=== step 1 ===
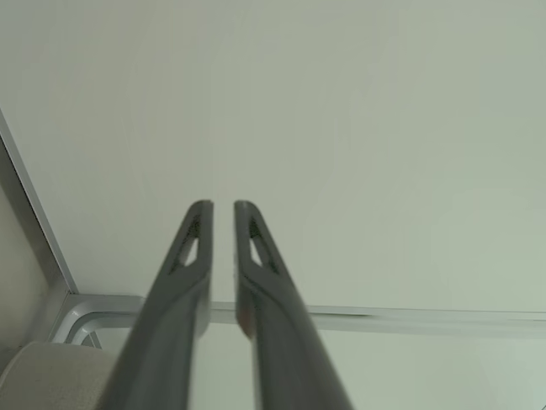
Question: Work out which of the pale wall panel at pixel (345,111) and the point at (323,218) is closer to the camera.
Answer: pale wall panel at pixel (345,111)

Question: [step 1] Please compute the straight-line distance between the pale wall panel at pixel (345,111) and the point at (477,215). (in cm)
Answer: 29.0

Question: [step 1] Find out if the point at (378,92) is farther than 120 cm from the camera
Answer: No.

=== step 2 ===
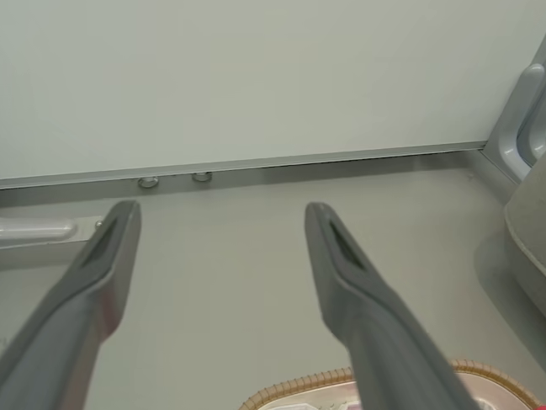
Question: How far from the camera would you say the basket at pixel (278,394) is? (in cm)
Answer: 36.7

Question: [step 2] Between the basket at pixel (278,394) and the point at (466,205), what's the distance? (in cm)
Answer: 58.5

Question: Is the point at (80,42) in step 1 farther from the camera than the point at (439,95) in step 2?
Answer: No.

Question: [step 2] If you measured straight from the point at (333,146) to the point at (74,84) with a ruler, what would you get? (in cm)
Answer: 43.9

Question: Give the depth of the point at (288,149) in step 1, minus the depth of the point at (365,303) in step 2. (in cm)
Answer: 55.2

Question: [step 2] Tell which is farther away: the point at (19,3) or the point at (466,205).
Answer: point at (466,205)

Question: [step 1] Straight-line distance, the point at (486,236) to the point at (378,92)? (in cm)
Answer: 33.6

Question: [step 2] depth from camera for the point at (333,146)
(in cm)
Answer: 74.4

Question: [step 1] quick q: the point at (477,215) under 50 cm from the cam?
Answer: No.

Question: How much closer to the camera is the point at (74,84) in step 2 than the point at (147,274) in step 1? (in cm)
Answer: 28.3

